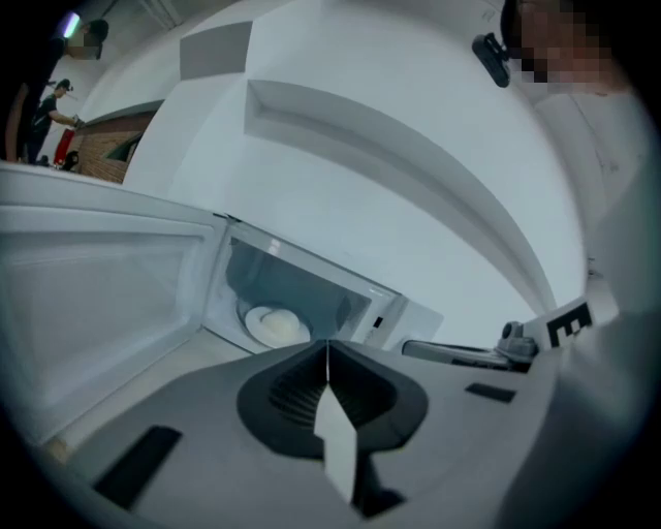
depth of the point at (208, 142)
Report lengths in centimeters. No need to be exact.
Approx. 36 cm.
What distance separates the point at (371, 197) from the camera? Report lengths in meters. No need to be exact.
Approx. 0.54 m.
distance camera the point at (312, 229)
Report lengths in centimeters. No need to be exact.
Approx. 54 cm.
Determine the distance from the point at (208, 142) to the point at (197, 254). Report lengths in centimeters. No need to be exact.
Approx. 49 cm.
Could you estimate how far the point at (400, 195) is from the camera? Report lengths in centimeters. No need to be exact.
Approx. 54 cm.
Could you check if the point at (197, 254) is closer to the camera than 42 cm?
Yes.
